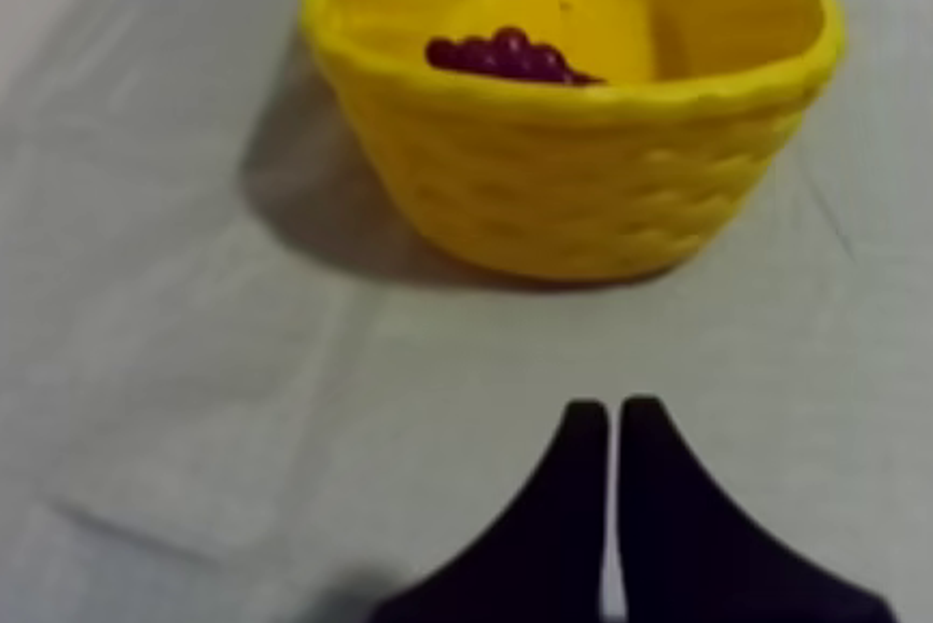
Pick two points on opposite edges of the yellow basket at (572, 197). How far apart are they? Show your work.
Actual size ≈ 17.3 cm
Edge pixels: (311, 51), (841, 51)
Size in the image = 841 - 311 = 530 px
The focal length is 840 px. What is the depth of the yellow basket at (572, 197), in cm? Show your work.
Distance = focal length * actual size / size in the image = 840 * 17.3 / 530 = 27.4 cm
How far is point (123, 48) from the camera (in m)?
0.409
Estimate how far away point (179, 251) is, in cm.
32.7
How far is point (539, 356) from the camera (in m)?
0.310
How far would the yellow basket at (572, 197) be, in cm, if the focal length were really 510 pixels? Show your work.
Distance = focal length * actual size / size in the image = 510 * 17.3 / 530 = 16.6 cm
